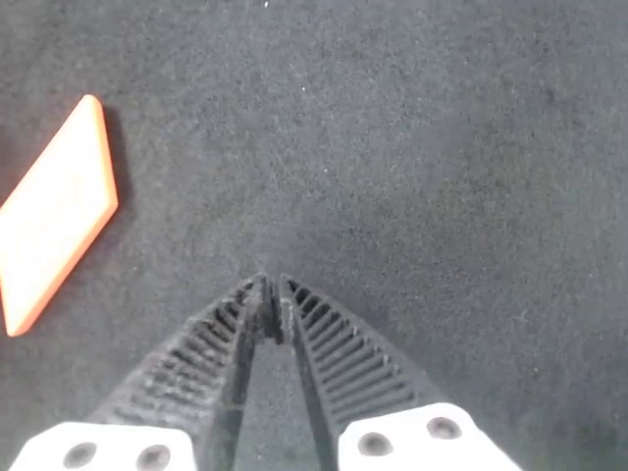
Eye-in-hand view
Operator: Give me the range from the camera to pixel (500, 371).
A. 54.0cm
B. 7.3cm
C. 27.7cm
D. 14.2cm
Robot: D.
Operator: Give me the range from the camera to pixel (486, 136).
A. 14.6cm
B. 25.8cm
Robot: A.
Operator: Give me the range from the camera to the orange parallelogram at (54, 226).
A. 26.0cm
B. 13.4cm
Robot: B.
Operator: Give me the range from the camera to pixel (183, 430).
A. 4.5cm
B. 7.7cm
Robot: B.
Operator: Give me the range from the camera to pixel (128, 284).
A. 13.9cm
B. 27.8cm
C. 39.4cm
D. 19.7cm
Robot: A.
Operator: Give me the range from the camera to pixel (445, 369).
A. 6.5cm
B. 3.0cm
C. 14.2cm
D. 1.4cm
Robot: C.
